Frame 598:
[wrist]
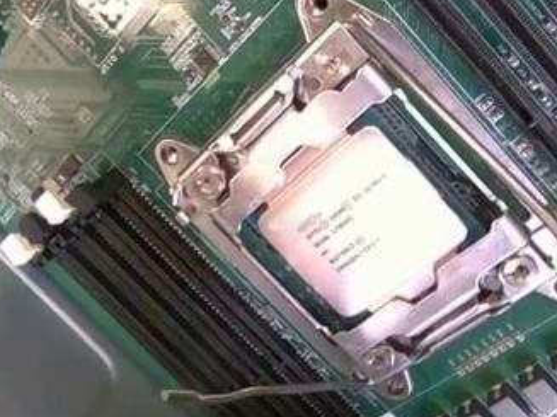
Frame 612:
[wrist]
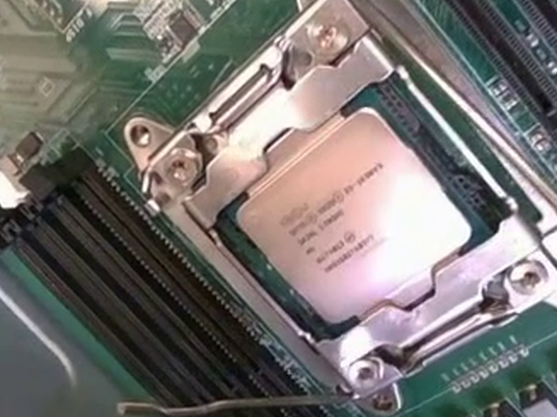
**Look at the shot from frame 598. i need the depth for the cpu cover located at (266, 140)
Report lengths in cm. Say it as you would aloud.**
Seventeen centimetres.

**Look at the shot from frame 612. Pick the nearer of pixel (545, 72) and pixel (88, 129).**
Pixel (545, 72).

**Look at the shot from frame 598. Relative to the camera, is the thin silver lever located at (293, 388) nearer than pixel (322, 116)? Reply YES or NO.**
NO.

